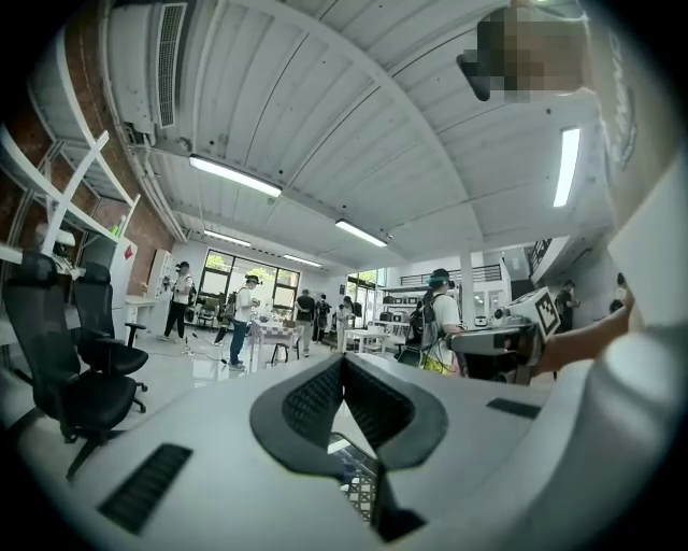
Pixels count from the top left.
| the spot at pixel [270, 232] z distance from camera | 392 centimeters |
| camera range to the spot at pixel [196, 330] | 358 centimeters |
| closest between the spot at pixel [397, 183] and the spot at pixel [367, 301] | the spot at pixel [397, 183] |
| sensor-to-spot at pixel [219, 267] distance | 474 centimeters |
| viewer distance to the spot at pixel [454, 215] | 242 centimeters |
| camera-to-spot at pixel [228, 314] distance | 215 centimeters |
